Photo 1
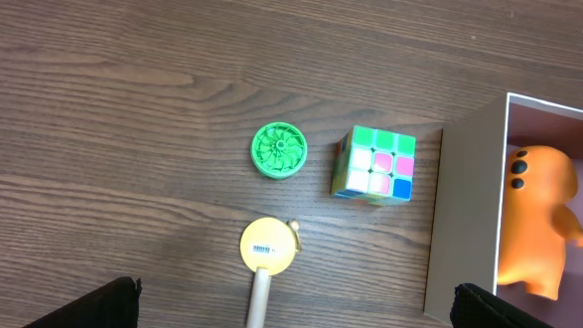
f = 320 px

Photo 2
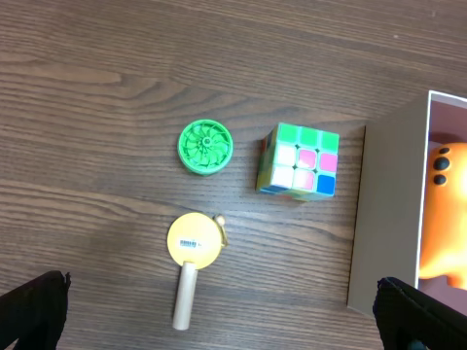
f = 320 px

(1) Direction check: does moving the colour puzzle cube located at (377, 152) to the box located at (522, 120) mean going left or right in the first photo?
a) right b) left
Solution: a) right
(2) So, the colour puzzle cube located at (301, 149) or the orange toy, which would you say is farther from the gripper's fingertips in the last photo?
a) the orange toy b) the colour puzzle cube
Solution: a) the orange toy
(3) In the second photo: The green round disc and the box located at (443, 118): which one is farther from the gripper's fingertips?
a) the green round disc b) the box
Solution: b) the box
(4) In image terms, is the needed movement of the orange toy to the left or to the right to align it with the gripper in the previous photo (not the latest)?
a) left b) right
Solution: a) left
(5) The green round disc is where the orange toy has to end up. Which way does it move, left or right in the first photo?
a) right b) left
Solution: b) left
